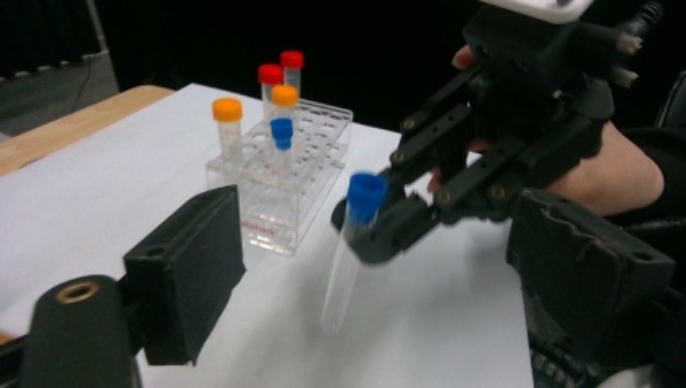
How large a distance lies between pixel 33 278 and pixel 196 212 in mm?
269

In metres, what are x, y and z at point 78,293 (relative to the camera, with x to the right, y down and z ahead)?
(-0.049, 0.018, 0.065)

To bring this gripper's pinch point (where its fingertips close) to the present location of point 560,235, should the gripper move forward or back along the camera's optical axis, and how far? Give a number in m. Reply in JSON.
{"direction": "back", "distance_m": 0.041}

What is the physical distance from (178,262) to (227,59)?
4.292 feet

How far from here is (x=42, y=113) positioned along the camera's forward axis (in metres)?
1.630

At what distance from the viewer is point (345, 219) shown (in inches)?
6.45

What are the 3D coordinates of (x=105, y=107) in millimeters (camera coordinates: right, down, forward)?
(-353, -130, 521)

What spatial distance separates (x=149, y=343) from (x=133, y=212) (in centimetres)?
29.7

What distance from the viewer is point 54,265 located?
0.892 ft

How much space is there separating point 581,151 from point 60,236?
0.377 meters

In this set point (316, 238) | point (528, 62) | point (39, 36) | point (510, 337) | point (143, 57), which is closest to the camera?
point (528, 62)

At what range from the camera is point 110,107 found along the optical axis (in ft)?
1.714

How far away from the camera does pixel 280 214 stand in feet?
0.978

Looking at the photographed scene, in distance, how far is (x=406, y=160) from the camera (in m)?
0.188

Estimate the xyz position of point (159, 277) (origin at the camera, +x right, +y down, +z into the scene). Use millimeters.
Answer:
(-36, 16, 69)

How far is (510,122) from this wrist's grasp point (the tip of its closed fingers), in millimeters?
99

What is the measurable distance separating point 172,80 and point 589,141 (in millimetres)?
1569

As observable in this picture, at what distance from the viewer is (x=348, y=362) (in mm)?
238

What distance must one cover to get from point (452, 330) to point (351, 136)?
0.301m

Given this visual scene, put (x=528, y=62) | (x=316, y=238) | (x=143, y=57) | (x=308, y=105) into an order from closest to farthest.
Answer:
1. (x=528, y=62)
2. (x=316, y=238)
3. (x=308, y=105)
4. (x=143, y=57)

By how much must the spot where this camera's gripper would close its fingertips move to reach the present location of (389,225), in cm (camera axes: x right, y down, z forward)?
(1.1, 0.6, 4.5)

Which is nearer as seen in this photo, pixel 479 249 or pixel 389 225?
pixel 389 225

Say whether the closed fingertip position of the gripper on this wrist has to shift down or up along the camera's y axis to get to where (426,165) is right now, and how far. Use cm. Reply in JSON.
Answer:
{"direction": "up", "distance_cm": 2.4}

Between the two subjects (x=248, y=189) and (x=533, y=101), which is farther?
(x=248, y=189)

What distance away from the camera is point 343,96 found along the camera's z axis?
1047 millimetres

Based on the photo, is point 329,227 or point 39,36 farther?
point 39,36

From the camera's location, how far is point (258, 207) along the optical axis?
30.2 cm
